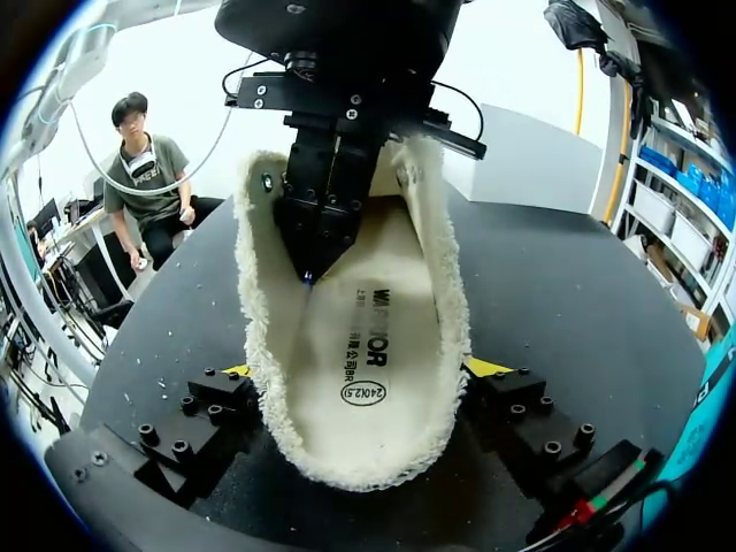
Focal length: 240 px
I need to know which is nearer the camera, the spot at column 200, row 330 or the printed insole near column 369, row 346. The printed insole near column 369, row 346.
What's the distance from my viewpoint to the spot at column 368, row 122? 0.092 metres.
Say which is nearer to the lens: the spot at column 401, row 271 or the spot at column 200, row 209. The spot at column 401, row 271.
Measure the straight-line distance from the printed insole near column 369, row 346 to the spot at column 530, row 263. 0.182 metres.
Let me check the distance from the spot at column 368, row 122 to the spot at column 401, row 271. 0.087 metres.
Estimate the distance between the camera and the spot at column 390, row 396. 0.083 metres.
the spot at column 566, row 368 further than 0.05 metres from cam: Yes.
